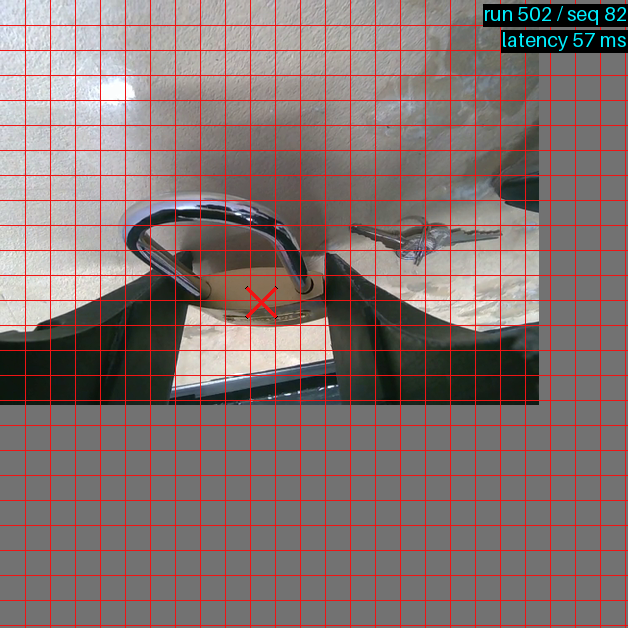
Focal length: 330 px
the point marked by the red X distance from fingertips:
27 mm
